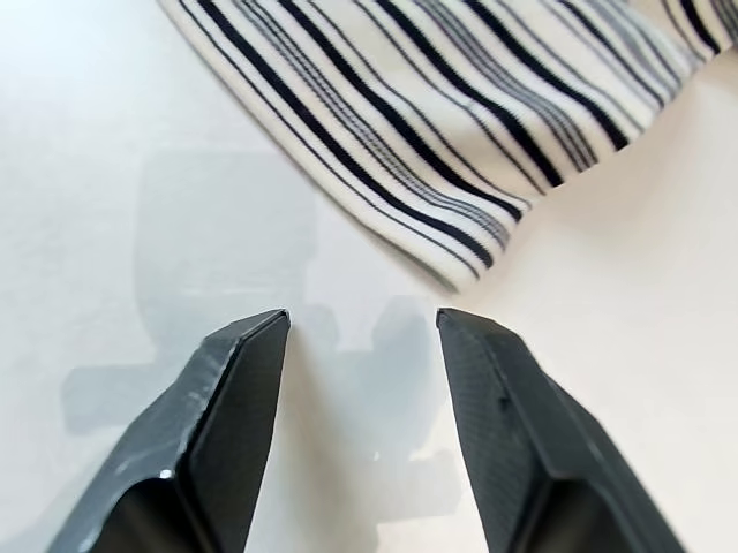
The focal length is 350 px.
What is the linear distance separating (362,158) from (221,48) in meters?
0.057

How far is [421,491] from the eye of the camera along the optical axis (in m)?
0.108

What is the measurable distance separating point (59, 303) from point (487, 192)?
0.134 m

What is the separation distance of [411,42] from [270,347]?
11.2 cm

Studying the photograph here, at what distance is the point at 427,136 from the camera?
0.117 meters

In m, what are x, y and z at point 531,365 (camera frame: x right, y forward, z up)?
(0.030, 0.066, -0.013)

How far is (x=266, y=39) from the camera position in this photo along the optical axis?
11.5 cm

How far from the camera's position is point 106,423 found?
0.095m

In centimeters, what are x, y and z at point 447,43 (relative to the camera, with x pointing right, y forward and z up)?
(2.7, 12.1, 8.7)

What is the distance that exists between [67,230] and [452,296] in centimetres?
11.8

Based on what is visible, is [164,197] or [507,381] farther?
[164,197]

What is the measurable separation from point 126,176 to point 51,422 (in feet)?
0.236

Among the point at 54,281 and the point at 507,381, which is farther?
the point at 54,281

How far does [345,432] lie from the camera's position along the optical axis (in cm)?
10.6

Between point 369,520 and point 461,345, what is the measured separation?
2.50 inches

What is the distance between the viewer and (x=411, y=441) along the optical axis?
10.9 cm

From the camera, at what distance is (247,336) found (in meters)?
0.075

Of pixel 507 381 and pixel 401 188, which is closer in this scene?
pixel 507 381

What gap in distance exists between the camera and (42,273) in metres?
0.098

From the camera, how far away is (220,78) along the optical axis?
0.374 ft

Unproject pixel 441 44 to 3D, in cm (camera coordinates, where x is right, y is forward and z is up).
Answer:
(2.5, 12.1, 8.7)
